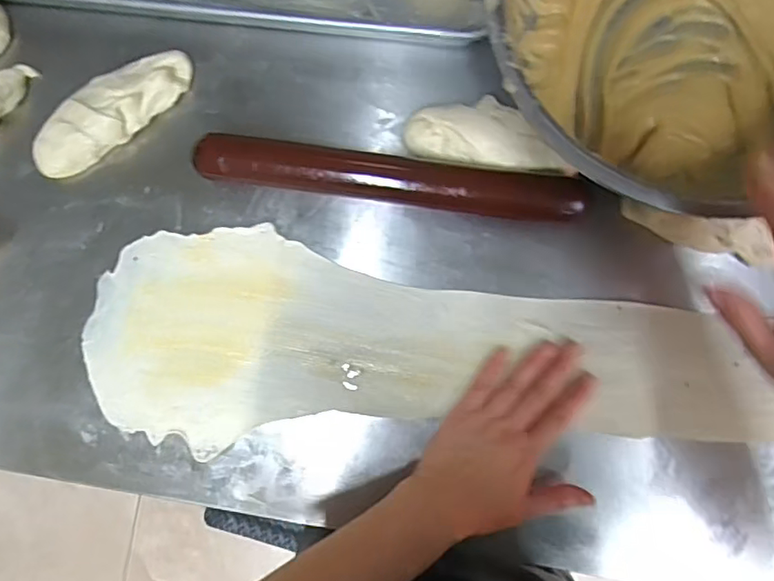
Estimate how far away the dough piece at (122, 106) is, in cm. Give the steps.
Endpoints: (36, 166), (186, 54)
Real span ≈ 16.4 cm
Span in the image = √((186 - 36)² + (166 - 54)²) = 187 px
Focal length ≈ 530 px
Distance = focal length · real span / span in the image = 530 · 16.4 / 187 = 46.5 cm
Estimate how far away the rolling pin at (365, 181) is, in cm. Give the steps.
Endpoints: (192, 153), (586, 203)
Real span ≈ 33.0 cm
Span in the image = √((586 - 192)² + (203 - 153)²) = 397 px
Distance = focal length · real span / span in the image = 530 · 33.0 / 397 = 44.1 cm
